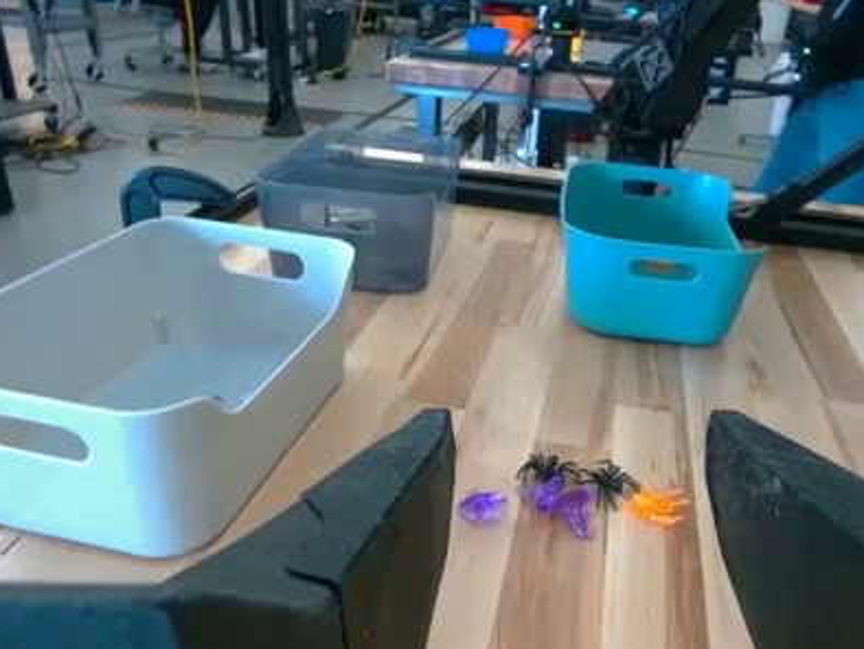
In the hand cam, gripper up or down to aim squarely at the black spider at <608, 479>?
Down.

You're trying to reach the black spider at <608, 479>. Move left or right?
Right.

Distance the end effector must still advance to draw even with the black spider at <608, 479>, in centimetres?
23 centimetres.

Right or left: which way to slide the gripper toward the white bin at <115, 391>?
Left.

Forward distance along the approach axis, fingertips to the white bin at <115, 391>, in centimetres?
27 centimetres.

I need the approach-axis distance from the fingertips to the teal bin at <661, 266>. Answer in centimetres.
39 centimetres.

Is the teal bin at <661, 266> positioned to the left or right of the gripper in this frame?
Right.

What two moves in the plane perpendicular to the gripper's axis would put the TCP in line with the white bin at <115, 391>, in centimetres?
Left by 24 centimetres and down by 12 centimetres.

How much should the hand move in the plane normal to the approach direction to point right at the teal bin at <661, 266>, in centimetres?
Right by 9 centimetres and down by 8 centimetres.

